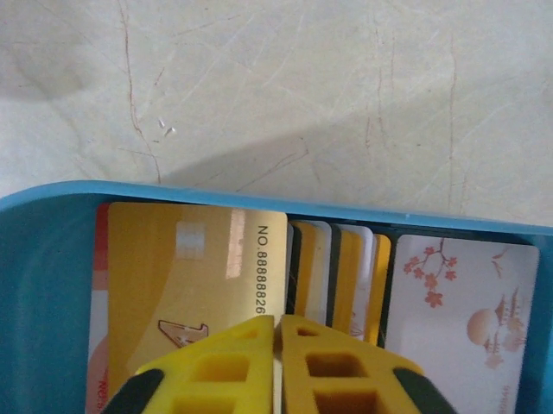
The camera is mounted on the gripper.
Pulling the blue tray at (x=52, y=259) toward the side edge of the photo it's farthest from: right or left?
Options: left | right
Answer: right
From the middle of the image, which direction, left or right, should a sideways sweep go so that it reaches the border having never met the gold credit card at (x=190, y=276)?
Options: left | right
Answer: right
